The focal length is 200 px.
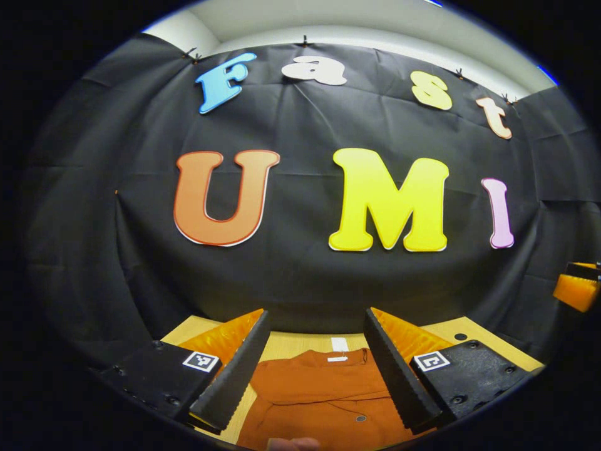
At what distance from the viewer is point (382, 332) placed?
91 mm

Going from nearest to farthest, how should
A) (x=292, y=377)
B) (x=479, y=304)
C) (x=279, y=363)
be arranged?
(x=292, y=377)
(x=279, y=363)
(x=479, y=304)

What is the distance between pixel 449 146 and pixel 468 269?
45.3 cm

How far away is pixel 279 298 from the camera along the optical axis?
493mm

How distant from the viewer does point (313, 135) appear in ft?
1.57

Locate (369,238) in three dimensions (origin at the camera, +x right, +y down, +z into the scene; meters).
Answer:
(0.169, 0.038, 0.472)

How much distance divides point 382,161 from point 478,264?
509mm

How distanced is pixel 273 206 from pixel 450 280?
1.897 feet

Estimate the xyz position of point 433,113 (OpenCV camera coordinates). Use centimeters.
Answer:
(42.7, -43.4, 45.6)

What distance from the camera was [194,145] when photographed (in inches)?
20.25

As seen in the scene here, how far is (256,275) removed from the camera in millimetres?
491

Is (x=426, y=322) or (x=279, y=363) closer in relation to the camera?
(x=279, y=363)

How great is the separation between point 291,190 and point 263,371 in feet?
1.74

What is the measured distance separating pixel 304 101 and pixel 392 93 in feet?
0.96

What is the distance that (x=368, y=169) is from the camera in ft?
1.53

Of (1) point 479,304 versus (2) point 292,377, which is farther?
(1) point 479,304

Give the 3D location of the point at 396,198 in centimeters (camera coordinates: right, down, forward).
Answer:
(24.3, -8.1, 46.3)

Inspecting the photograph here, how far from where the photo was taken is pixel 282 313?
0.50m

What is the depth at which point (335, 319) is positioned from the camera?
502mm

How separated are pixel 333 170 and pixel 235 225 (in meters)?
0.29

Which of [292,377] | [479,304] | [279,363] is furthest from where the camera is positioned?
[479,304]

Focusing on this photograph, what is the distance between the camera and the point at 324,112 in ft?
1.55

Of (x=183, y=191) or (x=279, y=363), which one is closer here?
(x=279, y=363)
